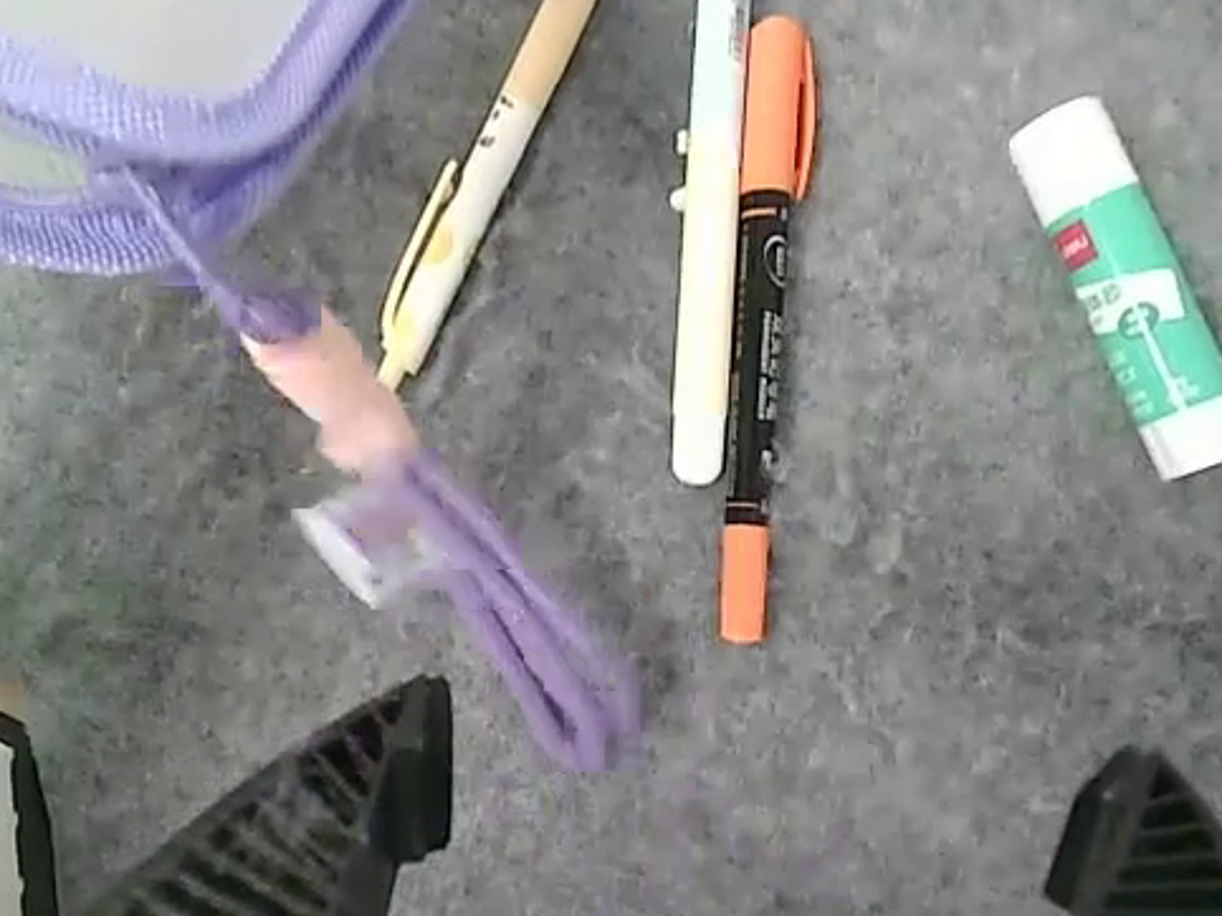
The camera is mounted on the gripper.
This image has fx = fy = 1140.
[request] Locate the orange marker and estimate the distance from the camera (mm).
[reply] [757, 302], 256 millimetres
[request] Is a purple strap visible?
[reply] Yes
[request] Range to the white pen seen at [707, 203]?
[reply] ~259 millimetres
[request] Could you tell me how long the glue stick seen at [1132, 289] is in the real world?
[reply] ~84 millimetres
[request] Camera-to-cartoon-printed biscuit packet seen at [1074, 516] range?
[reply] Cartoon-printed biscuit packet not visible
